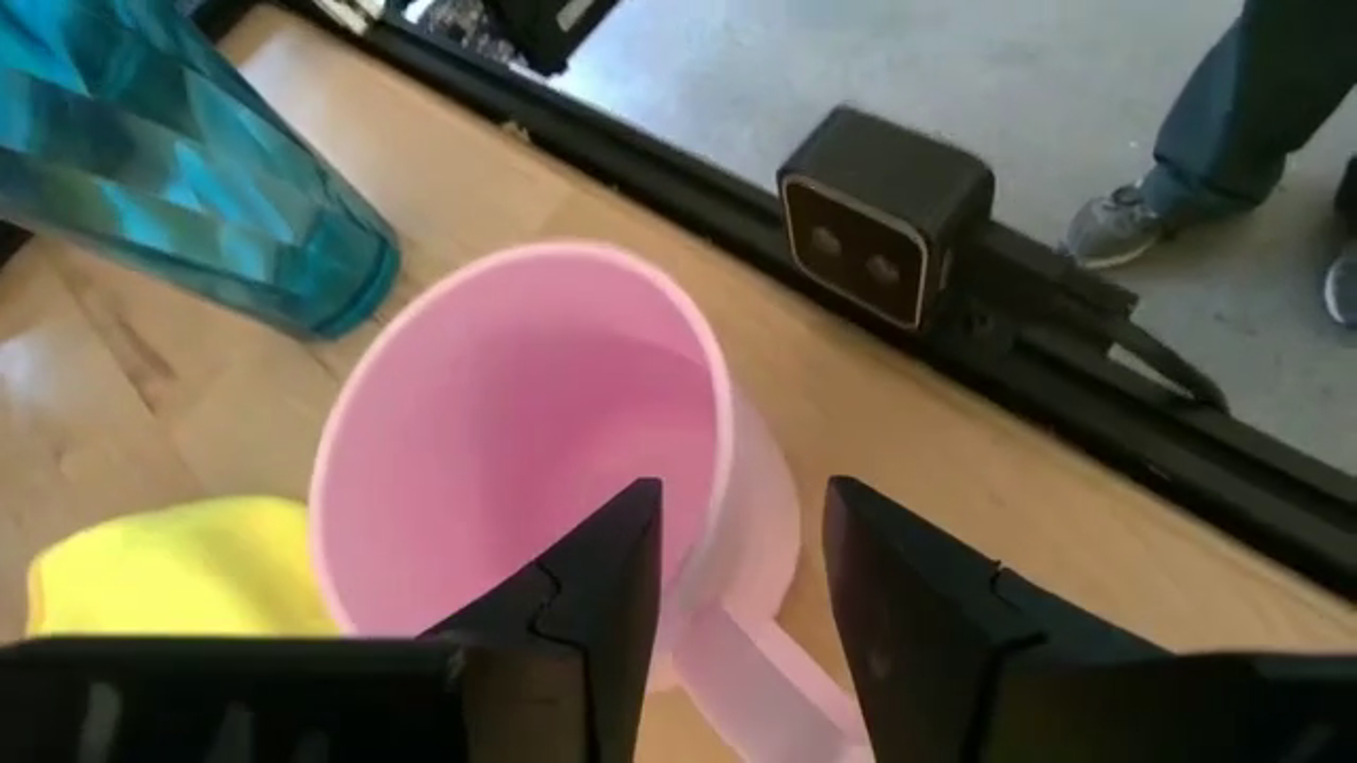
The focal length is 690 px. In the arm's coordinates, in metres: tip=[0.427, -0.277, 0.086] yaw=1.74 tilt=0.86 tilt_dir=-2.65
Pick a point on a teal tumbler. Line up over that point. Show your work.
Teal tumbler: pixel (157, 168)
Going straight down, the gripper lands at: (837, 596)
Error right in the image ≈ -0.177 m
Error up in the image ≈ 0.120 m
Image right, in the arm's axes = (cos(yaw), sin(yaw)) = (cos(1.74), sin(1.74)) = (-0.168, 0.986)
Image up, in the arm's axes = (-sin(yaw), cos(yaw)) = (-0.986, -0.168)
Move = error right × image right + error up × image up = -0.177 × (-0.168, 0.986) + 0.120 × (-0.986, -0.168) = (-0.089, -0.195) m
New position = tip + move = (0.427, -0.277) + (-0.089, -0.195) = (0.338, -0.472) m
Length of the move = √((-0.089)² + (-0.195)²) = 0.214 m
Lined up before moving (within 0.02 m)? 0.214 ≥ 0.02, so no
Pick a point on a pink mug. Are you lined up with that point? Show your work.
Pink mug: pixel (539, 391)
Going straight down, the gripper lands at: (837, 596)
Error right in the image ≈ -0.061 m
Error up in the image ≈ 0.045 m
Image right, in the arm's axes = (cos(yaw), sin(yaw)) = (cos(1.74), sin(1.74)) = (-0.168, 0.986)
Image up, in the arm's axes = (-sin(yaw), cos(yaw)) = (-0.986, -0.168)
Move = error right × image right + error up × image up = -0.061 × (-0.168, 0.986) + 0.045 × (-0.986, -0.168) = (-0.034, -0.068) m
New position = tip + move = (0.427, -0.277) + (-0.034, -0.068) = (0.393, -0.345) m
Length of the move = √((-0.034)² + (-0.068)²) = 0.076 m
Lined up (within 0.02 m)? 0.076 ≥ 0.02, so no
